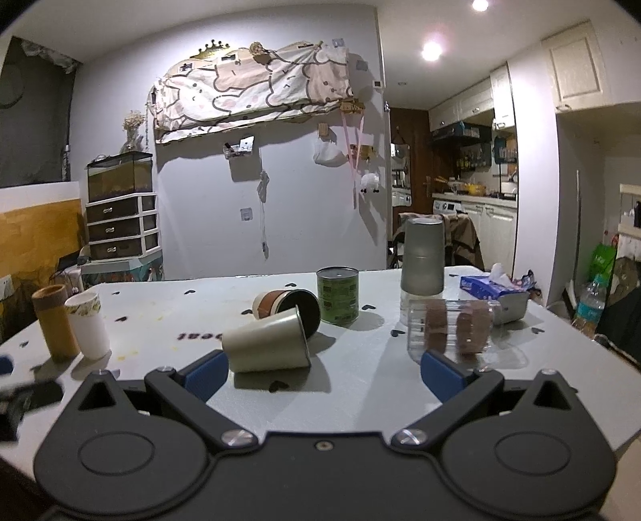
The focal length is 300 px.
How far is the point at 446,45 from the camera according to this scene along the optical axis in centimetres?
139.4

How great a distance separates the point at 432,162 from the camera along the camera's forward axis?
3174 millimetres

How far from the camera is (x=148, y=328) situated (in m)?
0.480

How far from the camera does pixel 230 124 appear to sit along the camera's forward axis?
3.803 feet

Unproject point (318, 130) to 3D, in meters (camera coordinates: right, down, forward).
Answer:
(-0.038, -0.663, 1.218)

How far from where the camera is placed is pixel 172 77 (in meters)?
1.077

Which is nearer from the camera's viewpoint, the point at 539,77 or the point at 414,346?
the point at 414,346

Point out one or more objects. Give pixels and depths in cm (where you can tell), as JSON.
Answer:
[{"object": "brown band", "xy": [268, 304]}, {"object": "tissue box", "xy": [495, 295]}, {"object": "cream cup", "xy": [267, 345], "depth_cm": 33.9}, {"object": "green tin", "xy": [337, 295], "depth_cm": 48.5}, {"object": "white cup", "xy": [88, 325], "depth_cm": 34.4}, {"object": "brown tube cup", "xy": [54, 321]}]

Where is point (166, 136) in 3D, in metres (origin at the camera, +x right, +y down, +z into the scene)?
(-0.758, -0.669, 1.146)

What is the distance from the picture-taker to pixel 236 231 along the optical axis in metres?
1.340

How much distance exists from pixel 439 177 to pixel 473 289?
316.2 cm

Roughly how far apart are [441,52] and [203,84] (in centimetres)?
155.9

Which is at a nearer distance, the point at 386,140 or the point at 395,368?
the point at 395,368

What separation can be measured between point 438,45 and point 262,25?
114.8 cm

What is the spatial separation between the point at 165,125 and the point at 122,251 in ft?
2.030

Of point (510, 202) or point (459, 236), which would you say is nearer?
point (459, 236)

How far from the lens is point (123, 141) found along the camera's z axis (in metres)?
1.158

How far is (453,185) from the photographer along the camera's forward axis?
2870mm
